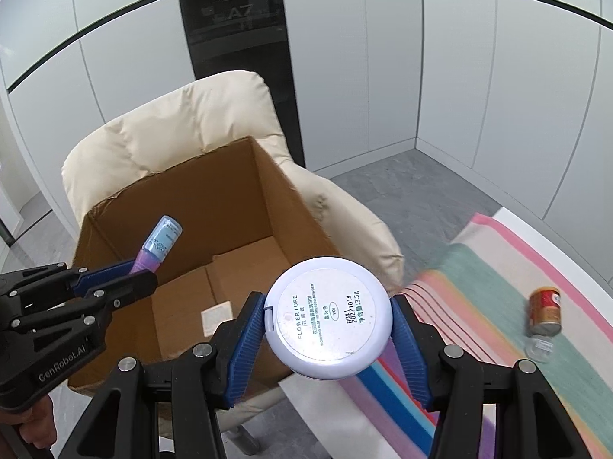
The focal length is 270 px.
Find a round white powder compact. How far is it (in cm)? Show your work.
Location: (327, 313)
Endpoints: (264, 318), (392, 318)
Apparent span = 392 - 264 = 128 px
Actual span ≈ 5.3 cm
Depth = focal length × actual span / apparent span = 270 × 5.3 / 128 = 11.2 cm
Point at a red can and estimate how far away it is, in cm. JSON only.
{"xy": [545, 310], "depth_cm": 26.6}
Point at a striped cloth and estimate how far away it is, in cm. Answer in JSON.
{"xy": [478, 286], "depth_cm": 36.2}
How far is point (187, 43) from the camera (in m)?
0.658
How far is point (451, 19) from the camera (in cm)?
84.9
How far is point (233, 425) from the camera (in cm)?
31.0
